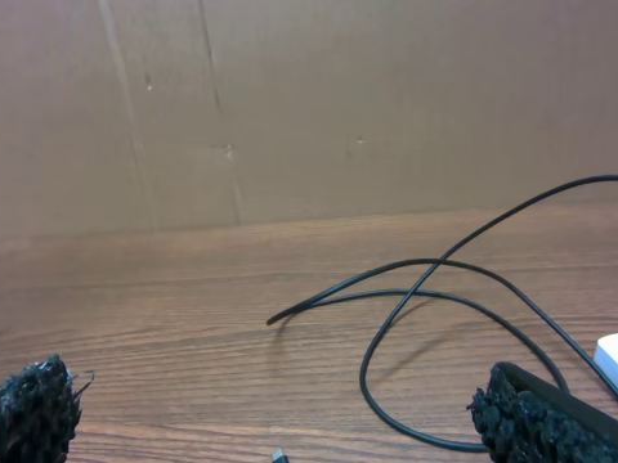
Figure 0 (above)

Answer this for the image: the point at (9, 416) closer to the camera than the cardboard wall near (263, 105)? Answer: Yes.
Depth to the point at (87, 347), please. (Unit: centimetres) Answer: 41.3 cm.
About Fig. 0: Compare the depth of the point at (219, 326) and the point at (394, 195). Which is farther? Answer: The point at (394, 195).
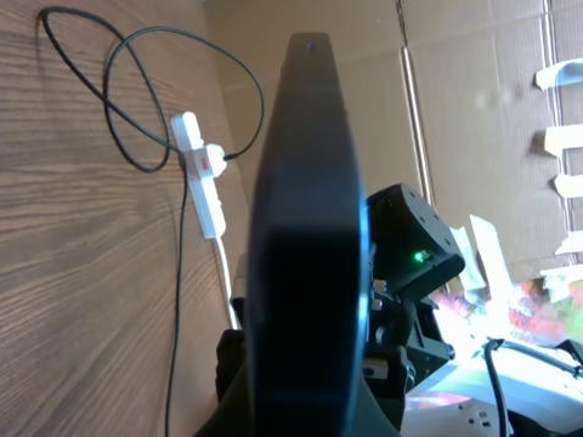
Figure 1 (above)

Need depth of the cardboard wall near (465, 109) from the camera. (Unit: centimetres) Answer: 90.2 cm.
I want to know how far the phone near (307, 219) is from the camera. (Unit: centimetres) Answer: 4.7 cm.
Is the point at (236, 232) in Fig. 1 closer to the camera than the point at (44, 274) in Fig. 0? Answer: No.
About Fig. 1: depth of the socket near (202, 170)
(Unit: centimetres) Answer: 61.3 cm.
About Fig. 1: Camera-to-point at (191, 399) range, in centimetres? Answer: 49.8 cm.
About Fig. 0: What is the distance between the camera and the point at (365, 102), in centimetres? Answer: 57.1 cm.
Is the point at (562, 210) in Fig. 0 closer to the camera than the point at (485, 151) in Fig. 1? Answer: Yes.
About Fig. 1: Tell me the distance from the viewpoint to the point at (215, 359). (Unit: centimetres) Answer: 60.0 cm.
